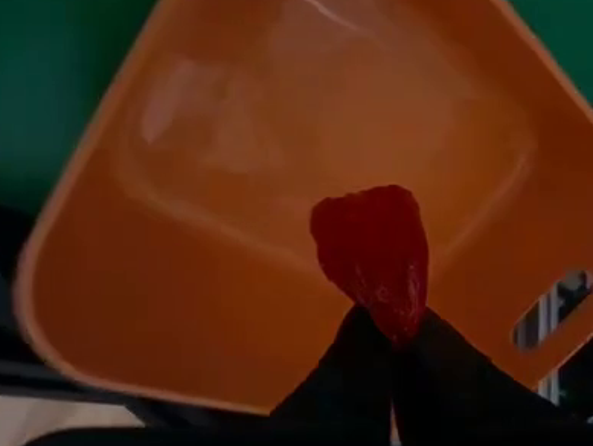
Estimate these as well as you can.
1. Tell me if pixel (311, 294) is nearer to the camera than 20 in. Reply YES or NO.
YES
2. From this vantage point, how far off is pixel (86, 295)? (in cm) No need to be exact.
About 14 cm
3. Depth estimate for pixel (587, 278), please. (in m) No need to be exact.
About 0.20 m
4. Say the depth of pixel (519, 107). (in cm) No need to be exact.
About 21 cm
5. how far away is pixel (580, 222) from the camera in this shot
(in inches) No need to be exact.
About 8 in
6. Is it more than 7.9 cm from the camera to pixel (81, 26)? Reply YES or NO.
YES
